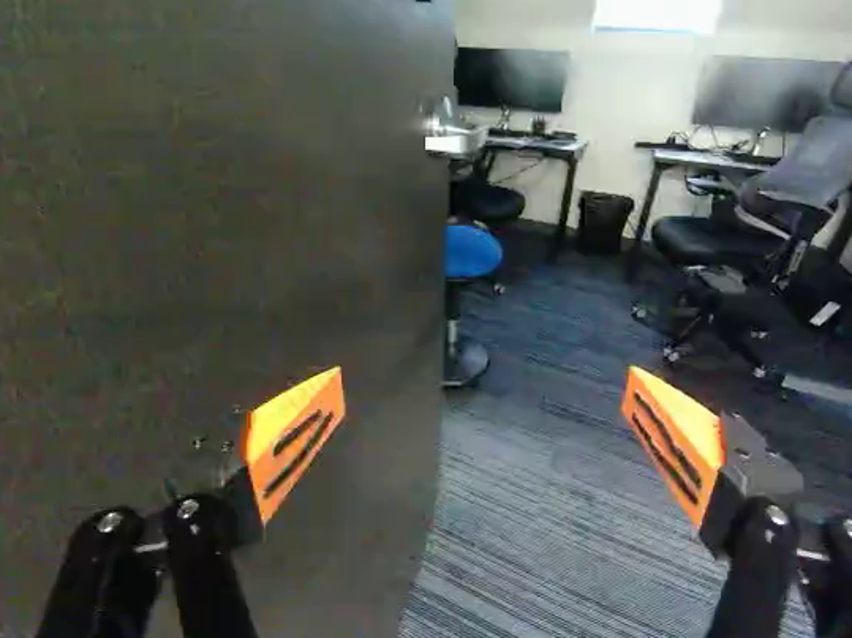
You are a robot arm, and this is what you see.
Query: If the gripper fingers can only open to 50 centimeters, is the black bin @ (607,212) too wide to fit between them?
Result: Nope.
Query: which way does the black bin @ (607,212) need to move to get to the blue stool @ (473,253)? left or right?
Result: Left.
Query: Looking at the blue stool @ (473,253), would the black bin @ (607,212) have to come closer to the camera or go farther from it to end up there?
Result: Closer.
